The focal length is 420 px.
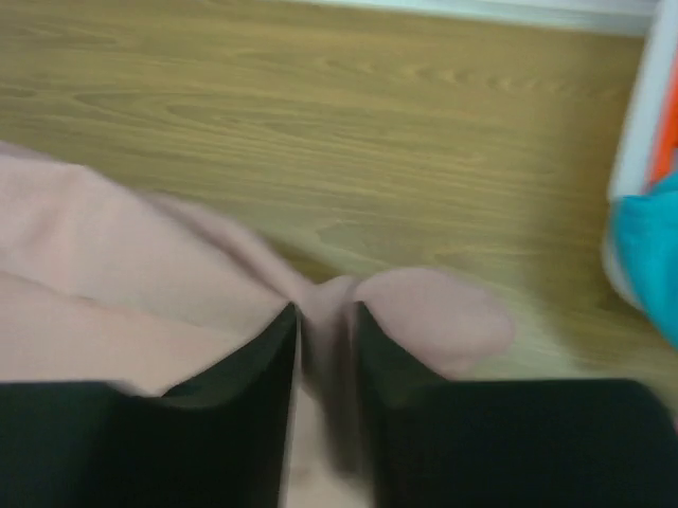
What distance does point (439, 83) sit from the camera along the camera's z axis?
1.272 ft

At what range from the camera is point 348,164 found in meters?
0.391

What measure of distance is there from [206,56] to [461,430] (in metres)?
0.492

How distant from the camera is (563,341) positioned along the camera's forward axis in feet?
1.090

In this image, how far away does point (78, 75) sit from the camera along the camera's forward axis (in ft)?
1.536

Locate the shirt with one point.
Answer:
(127,285)

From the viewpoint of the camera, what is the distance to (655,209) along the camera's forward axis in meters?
0.213

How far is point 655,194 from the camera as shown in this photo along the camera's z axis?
21.8 centimetres

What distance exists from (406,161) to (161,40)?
1.013 feet

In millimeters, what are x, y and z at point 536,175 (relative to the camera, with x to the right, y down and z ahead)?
(168, -70, 357)

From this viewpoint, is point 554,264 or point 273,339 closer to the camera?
point 273,339

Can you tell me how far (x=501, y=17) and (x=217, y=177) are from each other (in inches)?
12.27

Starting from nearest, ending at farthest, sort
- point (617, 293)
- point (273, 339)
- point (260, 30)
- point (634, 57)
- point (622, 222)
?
point (273, 339), point (622, 222), point (617, 293), point (634, 57), point (260, 30)

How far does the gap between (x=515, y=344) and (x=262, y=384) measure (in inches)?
11.92

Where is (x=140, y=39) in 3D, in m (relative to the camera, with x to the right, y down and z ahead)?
(-0.226, -0.243, 0.461)

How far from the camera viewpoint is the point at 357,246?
0.376m

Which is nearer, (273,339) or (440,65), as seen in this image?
(273,339)

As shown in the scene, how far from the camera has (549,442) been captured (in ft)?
0.101
